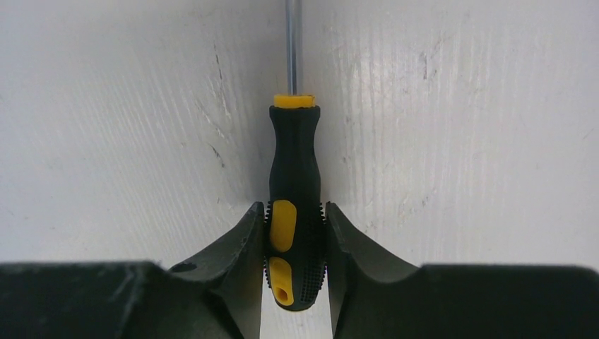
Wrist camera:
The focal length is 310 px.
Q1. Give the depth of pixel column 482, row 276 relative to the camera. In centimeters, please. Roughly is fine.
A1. around 3 cm

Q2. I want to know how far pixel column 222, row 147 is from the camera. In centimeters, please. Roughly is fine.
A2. around 14 cm

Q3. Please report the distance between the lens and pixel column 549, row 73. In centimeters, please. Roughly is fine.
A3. around 13 cm

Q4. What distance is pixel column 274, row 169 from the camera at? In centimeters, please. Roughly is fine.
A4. around 12 cm

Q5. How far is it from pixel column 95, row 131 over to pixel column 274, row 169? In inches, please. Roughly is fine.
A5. around 3 in

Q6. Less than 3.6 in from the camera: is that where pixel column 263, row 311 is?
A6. no

